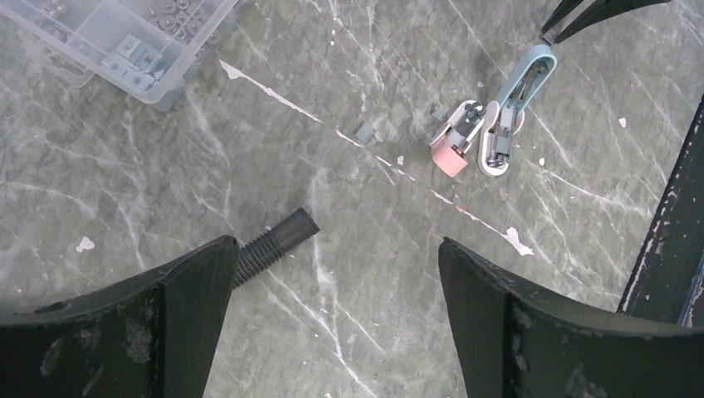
<question>Any idea how far the surface at (46, 52) is from the surface at (253, 218)? Give it in metres. Format: JSON</question>
<answer>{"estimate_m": 0.208}</answer>
<question>Estimate how far from the lens the surface at (85, 48) is. Give it in metres. Format: JSON</question>
<answer>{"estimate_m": 0.250}</answer>
<question>How far does the surface at (430, 365) lie from the point of view of this shot? Give it in metres. Format: JSON</question>
<answer>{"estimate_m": 0.305}</answer>
<question>I'm wondering how far the surface at (430, 365) is from the surface at (500, 49). Give it in metres. Format: JSON</question>
<answer>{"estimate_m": 0.304}</answer>
<question>Given 0.2m, is the surface at (46, 52) nearer the camera than that? Format: JSON</question>
<answer>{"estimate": false}</answer>
<question>If I'm looking through this camera, how far away is the surface at (79, 19)? Give it in metres. Format: JSON</question>
<answer>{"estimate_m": 0.256}</answer>
